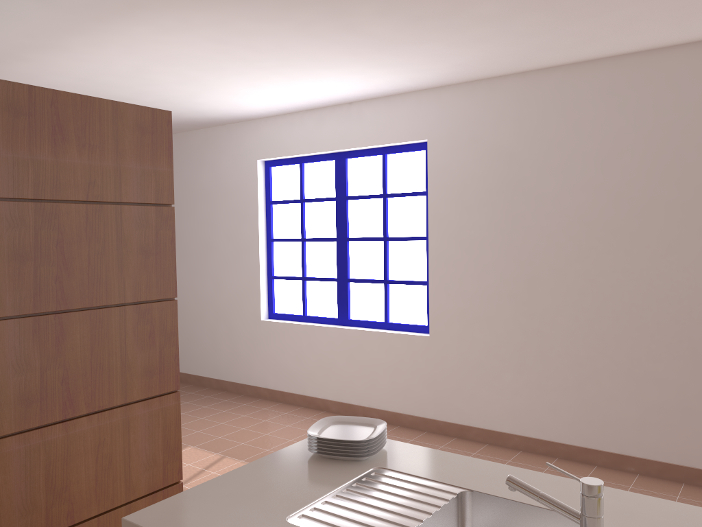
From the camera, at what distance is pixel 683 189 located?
3.45 m

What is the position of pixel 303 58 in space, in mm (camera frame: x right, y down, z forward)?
(-279, -1200, 3564)

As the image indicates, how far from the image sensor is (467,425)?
431 centimetres

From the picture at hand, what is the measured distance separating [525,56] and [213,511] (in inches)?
123

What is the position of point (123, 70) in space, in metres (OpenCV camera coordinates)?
(-1.40, -1.19, 3.75)

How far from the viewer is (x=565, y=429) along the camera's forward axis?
3.91 metres

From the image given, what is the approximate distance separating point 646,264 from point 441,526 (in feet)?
8.73

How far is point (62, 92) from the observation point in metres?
2.20

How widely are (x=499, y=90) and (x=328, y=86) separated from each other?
116cm

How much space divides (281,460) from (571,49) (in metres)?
2.86

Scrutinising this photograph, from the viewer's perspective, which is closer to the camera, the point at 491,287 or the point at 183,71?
the point at 183,71

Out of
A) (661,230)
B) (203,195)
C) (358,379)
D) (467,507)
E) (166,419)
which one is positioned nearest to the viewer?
(467,507)

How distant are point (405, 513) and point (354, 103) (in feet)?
12.4

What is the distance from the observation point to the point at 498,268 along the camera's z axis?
13.5ft

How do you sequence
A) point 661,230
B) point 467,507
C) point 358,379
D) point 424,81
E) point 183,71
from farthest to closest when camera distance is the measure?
point 358,379
point 424,81
point 183,71
point 661,230
point 467,507

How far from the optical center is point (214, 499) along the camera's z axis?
1.54 meters

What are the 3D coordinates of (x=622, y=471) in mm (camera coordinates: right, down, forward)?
(1653, 1261, 3697)

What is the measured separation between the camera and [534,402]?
4019 mm

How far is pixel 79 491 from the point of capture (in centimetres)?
228

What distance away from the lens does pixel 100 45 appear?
3.26 m

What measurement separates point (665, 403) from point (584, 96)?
1899 millimetres

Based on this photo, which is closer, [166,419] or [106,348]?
[106,348]

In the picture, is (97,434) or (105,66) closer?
(97,434)
